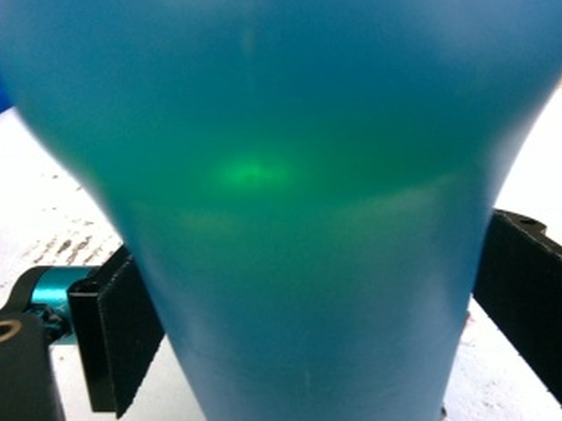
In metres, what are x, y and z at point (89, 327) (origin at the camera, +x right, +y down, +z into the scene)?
(-0.036, 0.022, 0.074)

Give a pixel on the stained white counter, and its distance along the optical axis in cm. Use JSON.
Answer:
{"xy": [9, 226], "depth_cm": 26.2}

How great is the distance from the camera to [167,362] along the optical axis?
177 millimetres

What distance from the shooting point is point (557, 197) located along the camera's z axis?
0.23 meters

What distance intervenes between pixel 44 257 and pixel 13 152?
15.6 centimetres

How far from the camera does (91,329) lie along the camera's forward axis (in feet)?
0.24

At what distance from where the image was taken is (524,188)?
0.767 ft

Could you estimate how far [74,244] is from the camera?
0.24 meters

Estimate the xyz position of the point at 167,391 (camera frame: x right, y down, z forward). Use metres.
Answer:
(-0.048, 0.077, 0.167)

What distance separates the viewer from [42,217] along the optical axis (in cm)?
26.5

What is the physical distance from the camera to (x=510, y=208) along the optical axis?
0.22 meters

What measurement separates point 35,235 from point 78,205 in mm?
33

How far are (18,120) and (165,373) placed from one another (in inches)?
13.23

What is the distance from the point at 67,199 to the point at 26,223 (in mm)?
30

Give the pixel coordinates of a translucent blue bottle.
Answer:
(291, 199)

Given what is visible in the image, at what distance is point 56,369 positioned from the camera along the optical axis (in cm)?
18.0
